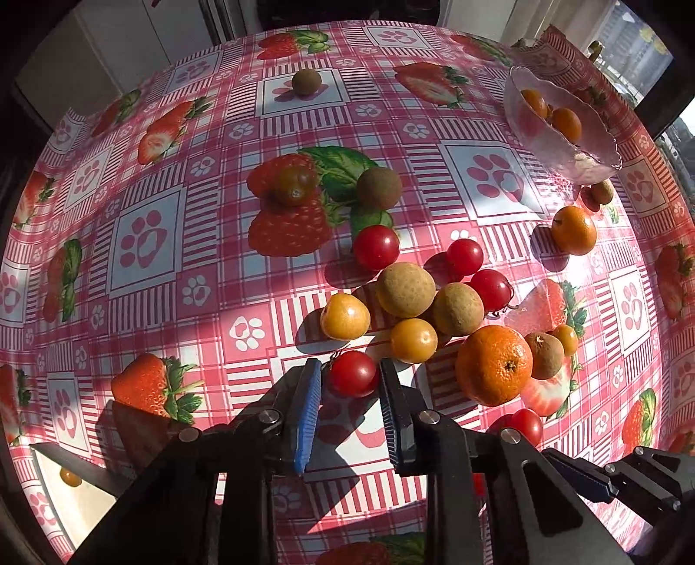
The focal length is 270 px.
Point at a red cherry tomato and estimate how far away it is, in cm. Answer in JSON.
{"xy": [377, 246], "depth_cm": 12.3}
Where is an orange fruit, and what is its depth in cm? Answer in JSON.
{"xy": [495, 360], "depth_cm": 10.1}
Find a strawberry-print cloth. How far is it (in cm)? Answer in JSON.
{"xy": [170, 279], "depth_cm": 13.8}
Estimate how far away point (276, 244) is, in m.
0.144
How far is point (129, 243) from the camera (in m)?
0.144
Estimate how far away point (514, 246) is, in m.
0.146
